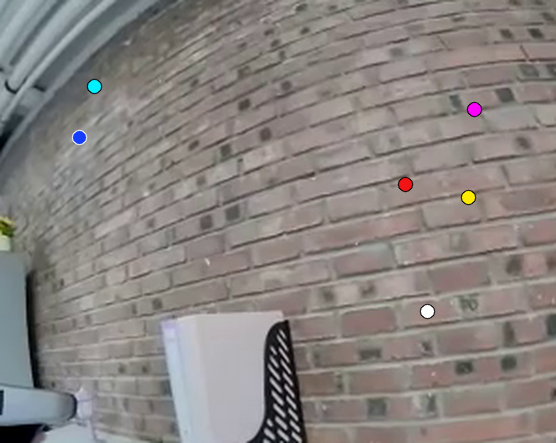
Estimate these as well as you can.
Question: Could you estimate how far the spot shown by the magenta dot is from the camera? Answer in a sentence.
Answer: The spot shown by the magenta dot has a depth from the camera of 54.2 cm.

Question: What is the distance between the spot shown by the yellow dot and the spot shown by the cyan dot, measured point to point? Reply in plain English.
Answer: Straight-line distance, the spot shown by the yellow dot to the spot shown by the cyan dot: 154.8 cm.

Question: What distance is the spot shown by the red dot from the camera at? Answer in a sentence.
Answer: From the lens, the spot shown by the red dot is about 55.6 cm away.

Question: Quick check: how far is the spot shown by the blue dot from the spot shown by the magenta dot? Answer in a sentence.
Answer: The spot shown by the magenta dot lies at a distance from the spot shown by the blue dot of about 143.1 cm.

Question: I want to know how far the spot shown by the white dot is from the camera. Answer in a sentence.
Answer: The depth of the spot shown by the white dot is 47.1 cm.

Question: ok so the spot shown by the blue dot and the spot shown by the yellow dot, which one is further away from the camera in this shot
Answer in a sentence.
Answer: Given the spot shown by the blue dot and the spot shown by the yellow dot, the farther one from the lens is the spot shown by the blue dot.

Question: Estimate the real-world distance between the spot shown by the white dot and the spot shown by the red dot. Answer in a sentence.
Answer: The spot shown by the red dot lies at a distance from the spot shown by the white dot of about 25.2 cm.

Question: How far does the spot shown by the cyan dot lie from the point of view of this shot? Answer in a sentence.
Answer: The depth of the spot shown by the cyan dot is 123.2 cm.

